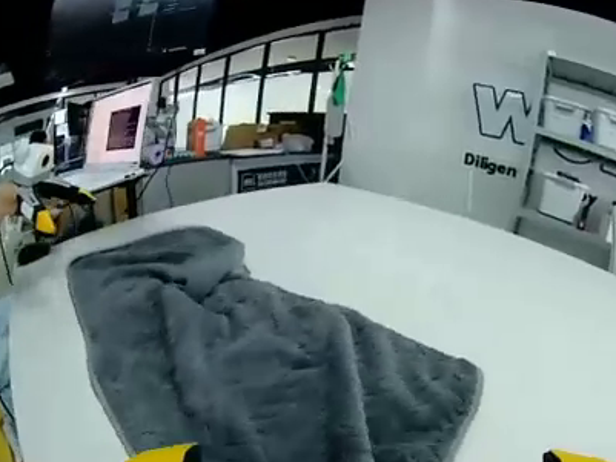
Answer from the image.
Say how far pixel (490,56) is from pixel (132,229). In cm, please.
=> 270.6 cm
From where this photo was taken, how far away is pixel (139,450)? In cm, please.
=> 19.4 cm
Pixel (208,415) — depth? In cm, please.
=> 22.9 cm
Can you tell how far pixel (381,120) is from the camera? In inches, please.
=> 109.4 in
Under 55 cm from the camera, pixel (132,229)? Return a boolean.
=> false
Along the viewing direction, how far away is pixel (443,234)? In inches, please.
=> 30.2 in
